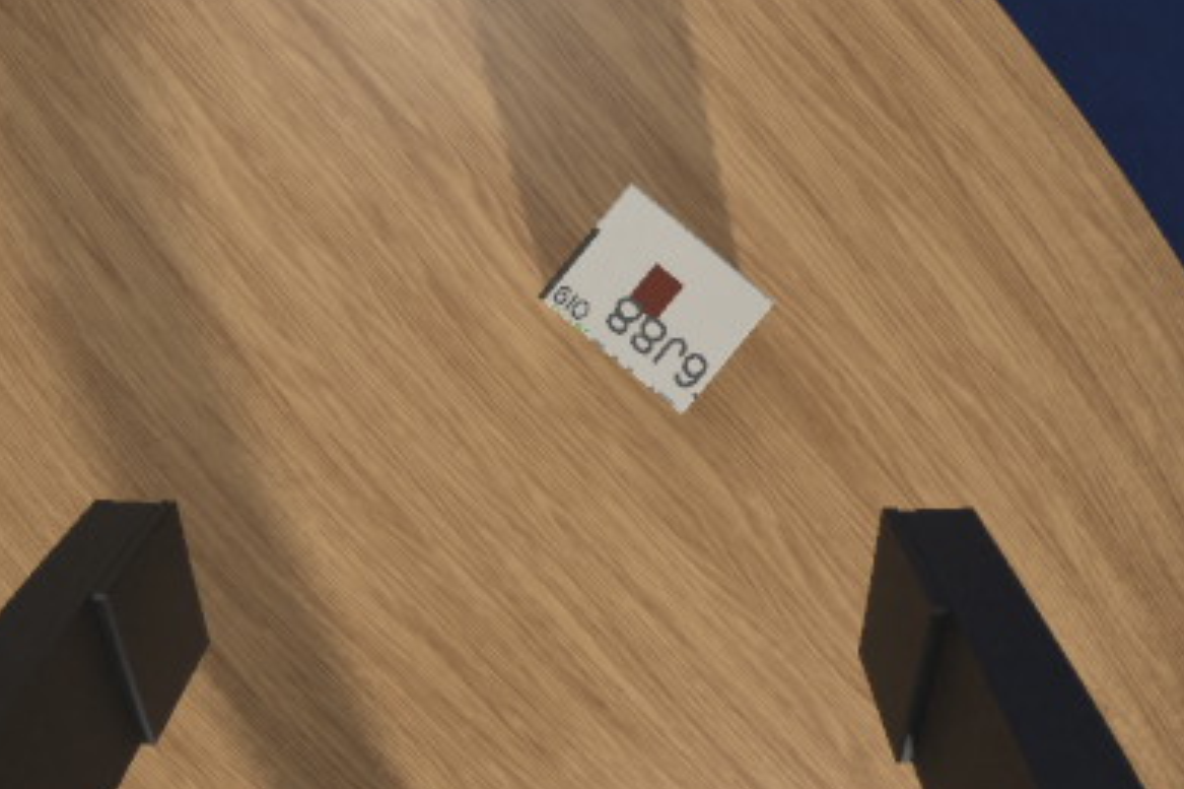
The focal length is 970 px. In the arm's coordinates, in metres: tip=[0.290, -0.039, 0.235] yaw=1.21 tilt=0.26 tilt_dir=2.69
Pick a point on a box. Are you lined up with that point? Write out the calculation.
Box: at (655, 297)
Going straight down, the gripper lands at: (565, 349)
Error right in the image: about 0.032 m
Error up in the image: about 0.025 m
Image right, in the arm's axes = (cos(yaw), sin(yaw)) = (cos(1.21), sin(1.21)) = (0.353, 0.936)
Image up, in the arm's axes = (-sin(yaw), cos(yaw)) = (-0.936, 0.353)
Move = error right * image right + error up * image up = 0.032 * (0.353, 0.936) + 0.025 * (-0.936, 0.353) = (-0.012, 0.039) m
New position = tip + move = (0.290, -0.039) + (-0.012, 0.039) = (0.278, 0.000) m
Distance to move = sqrt((-0.012)^2 + 0.039^2) = 0.041 m
Lined up (within 0.02 m)? 0.041 >= 0.02, so no
